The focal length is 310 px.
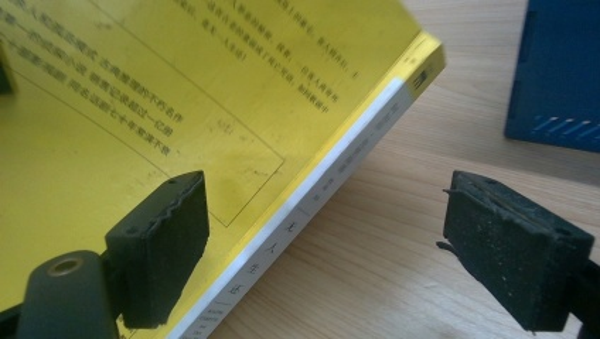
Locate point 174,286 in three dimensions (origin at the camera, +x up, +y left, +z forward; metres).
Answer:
(-0.025, 0.026, 0.065)

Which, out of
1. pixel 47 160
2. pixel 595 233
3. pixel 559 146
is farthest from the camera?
pixel 559 146

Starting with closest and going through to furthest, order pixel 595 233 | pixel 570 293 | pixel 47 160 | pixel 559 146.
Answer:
pixel 570 293 < pixel 47 160 < pixel 595 233 < pixel 559 146

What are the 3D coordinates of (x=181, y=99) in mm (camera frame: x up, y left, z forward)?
(27, 45, 117)

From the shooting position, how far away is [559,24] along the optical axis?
13.3 cm

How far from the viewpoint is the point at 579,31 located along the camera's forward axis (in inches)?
5.16

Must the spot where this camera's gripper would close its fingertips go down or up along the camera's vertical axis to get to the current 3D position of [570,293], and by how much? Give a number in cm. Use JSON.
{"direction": "down", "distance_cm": 1.8}

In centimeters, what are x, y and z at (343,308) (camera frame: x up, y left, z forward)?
(-6.8, -2.1, 14.8)

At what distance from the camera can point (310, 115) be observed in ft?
0.413

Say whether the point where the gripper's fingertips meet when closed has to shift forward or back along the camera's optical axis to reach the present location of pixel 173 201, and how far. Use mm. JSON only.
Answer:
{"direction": "back", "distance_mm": 47}

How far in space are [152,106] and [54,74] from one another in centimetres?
3.2

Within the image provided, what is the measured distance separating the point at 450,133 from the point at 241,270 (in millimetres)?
162

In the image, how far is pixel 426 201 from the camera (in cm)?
17.4

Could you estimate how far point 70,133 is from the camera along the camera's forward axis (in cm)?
11.1

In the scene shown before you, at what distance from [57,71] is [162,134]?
0.129 feet

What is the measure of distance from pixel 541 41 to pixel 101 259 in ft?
0.611

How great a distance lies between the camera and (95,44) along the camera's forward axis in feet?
0.348

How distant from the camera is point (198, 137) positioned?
12.1cm

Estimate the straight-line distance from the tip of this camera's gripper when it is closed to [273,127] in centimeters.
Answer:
3.3

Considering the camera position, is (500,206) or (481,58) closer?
(500,206)

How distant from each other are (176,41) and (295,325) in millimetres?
136

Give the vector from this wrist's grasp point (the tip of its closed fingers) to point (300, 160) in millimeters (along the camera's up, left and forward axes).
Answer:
(10, 8, 17)

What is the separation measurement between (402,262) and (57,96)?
16.2cm

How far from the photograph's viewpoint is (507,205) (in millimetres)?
70

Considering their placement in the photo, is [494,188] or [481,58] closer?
[494,188]

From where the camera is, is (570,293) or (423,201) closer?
(570,293)

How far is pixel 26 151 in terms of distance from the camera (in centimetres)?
10.9
